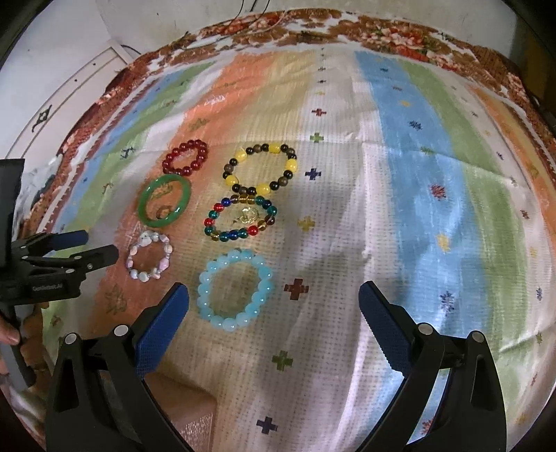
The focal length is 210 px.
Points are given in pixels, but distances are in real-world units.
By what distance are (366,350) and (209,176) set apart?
0.779 ft

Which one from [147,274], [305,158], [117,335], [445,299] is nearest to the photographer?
[117,335]

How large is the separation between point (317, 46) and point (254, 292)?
2.003 feet

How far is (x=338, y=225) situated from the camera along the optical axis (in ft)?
0.600

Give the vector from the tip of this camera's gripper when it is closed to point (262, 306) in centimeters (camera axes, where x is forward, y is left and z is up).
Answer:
(3.2, 1.3, -2.6)

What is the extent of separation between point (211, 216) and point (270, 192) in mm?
63

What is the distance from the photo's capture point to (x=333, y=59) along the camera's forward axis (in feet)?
1.171

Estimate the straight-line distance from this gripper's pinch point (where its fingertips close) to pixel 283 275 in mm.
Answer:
43

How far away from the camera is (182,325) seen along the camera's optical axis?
0.161m

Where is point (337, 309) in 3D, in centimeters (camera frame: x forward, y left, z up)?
(14.8, -4.6, -6.2)

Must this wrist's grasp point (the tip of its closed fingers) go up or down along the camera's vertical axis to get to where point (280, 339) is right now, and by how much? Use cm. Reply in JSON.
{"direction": "down", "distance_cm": 4.8}

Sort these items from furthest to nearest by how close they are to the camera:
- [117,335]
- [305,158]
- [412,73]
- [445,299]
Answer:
1. [412,73]
2. [305,158]
3. [445,299]
4. [117,335]

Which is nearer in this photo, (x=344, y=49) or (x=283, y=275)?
(x=283, y=275)

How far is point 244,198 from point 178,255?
0.088 metres

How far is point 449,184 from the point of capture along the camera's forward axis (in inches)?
7.19

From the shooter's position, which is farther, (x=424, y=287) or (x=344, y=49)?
(x=344, y=49)

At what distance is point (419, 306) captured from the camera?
0.138m

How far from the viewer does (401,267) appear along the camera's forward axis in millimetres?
155

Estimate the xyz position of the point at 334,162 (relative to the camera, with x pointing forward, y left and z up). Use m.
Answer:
(0.215, -0.060, 0.069)

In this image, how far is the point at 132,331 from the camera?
0.202 feet

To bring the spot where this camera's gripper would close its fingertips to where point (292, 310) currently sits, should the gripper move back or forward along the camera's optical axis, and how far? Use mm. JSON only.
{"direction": "forward", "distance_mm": 27}

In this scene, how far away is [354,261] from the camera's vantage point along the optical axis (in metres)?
0.166

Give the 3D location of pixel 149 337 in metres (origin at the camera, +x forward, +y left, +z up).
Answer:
(0.064, 0.049, -0.042)

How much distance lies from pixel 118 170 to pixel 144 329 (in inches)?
13.50

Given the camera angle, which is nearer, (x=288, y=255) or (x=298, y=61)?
(x=288, y=255)

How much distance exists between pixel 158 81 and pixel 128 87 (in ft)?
0.766

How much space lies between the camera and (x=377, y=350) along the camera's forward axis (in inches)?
4.99
